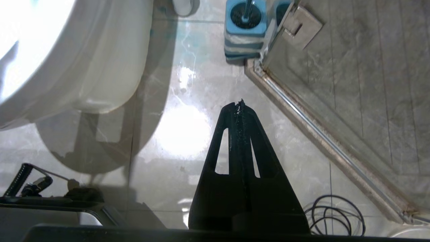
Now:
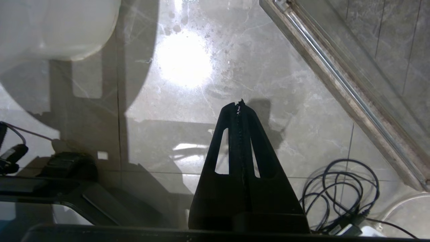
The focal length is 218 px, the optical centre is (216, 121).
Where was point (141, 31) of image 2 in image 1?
[156, 92]
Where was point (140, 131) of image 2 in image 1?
[148, 171]
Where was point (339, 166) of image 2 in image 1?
[324, 202]
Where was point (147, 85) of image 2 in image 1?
[157, 132]
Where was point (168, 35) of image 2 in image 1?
[176, 95]
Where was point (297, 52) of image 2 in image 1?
[275, 106]
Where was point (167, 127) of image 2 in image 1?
[171, 167]
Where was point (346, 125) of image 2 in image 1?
[324, 163]
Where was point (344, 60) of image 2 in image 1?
[311, 110]
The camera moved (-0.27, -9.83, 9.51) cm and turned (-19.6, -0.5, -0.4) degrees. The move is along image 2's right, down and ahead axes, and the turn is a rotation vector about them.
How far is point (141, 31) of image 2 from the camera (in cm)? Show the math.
In image 1: (156, 92)
Lens distortion: small
Without the rotation = (156, 92) rotated by (19.6, 0.5, 0.4) degrees = (152, 9)
Parallax in y = 9 − 31 = -22 px
Pixels from centre = 9 − 121 = -112 px
Depth = (focal length × move down − pixels from centre × move ahead) / parallax = (218 × (-9.83) − (-112) × 9.51) / (-22) = (-2142.94 − (-1065.12)) / (-22) = -1077.82 / (-22) = 49.0 cm
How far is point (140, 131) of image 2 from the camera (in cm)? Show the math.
In image 1: (148, 171)
Lens distortion: small
Without the rotation = (148, 171) rotated by (19.6, 0.5, 0.4) degrees = (151, 95)
Parallax in y = 95 − 131 = -36 px
Pixels from centre = 95 − 121 = -26 px
Depth = (focal length × move down − pixels from centre × move ahead) / parallax = (218 × (-9.83) − (-26) × 9.51) / (-36) = (-2142.94 − (-247.26)) / (-36) = -1895.68 / (-36) = 52.7 cm
